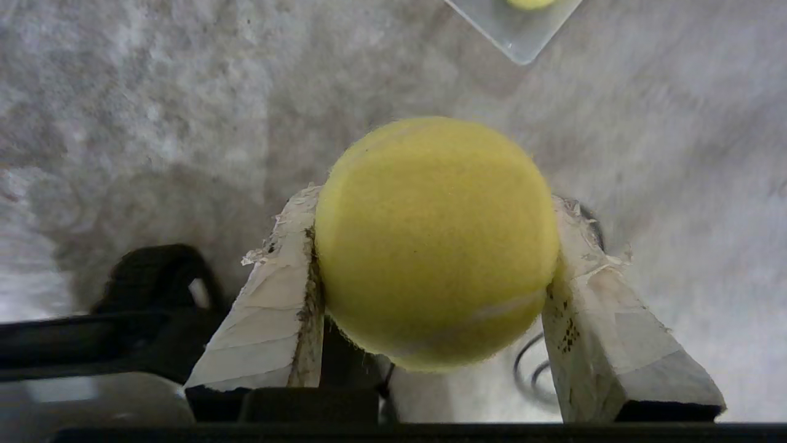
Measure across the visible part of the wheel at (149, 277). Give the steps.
Physical size ≈ 12.8 cm
Edge pixels: (109, 279), (213, 276)
Apparent size = √((213 − 109)² + (279 − 276)²) = 104 px
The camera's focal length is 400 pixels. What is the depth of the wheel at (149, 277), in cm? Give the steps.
Distance from the camera = focal length × physical size ÷ apparent size = 400 × 12.8 ÷ 104 = 49.2 cm
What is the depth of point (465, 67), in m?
0.431
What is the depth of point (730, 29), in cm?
41.0
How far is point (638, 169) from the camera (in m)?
0.475
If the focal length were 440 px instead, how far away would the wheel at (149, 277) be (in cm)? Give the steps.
Distance from the camera = focal length × physical size ÷ apparent size = 440 × 12.8 ÷ 104 = 54.2 cm
